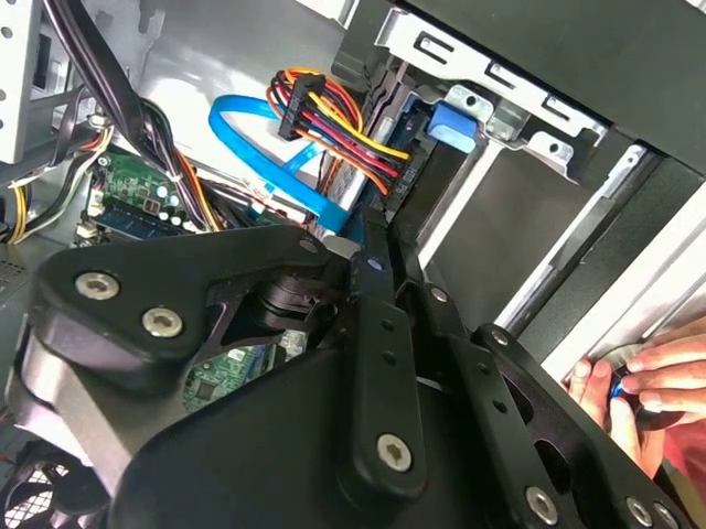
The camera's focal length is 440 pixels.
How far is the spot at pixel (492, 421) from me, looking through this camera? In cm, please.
Around 7.8 centimeters
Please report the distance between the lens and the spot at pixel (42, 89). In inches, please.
Around 10.9 inches
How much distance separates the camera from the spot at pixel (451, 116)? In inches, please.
Around 6.0 inches
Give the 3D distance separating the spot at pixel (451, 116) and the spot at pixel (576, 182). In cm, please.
Around 5.0 centimeters
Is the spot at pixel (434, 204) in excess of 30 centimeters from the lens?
No
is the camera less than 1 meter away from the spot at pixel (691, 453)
Yes
